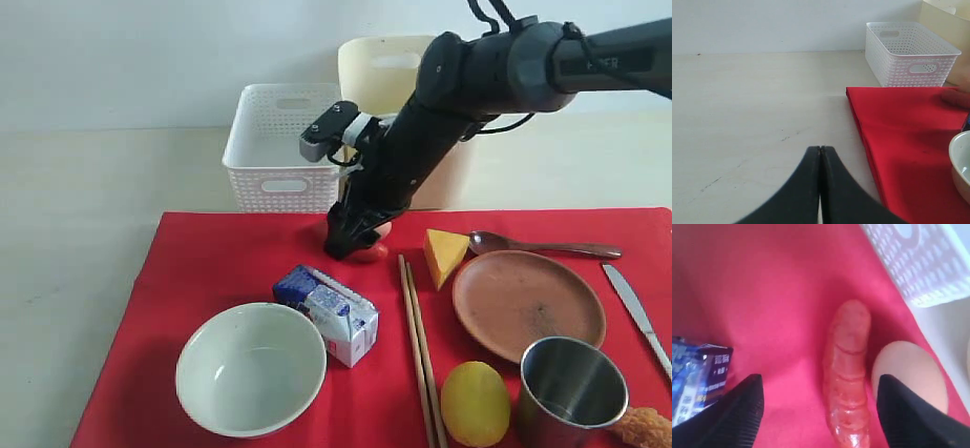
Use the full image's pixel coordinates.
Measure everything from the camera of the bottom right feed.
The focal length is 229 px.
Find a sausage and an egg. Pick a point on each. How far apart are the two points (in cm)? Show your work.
Sausage: at (848, 373), depth ~ 14.2 cm
Egg: at (909, 373), depth ~ 12.8 cm
Offset in the image plane ~ 3.2 cm
Depth offset = 14.2 - 12.8 = 1.4 cm
Total distance = sqrt(offset in the image plane**2 + depth offset**2) = sqrt(3.2**2 + 1.4**2) = 3.5 cm
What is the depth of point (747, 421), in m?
0.088
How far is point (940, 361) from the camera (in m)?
0.161
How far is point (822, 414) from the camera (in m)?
0.157
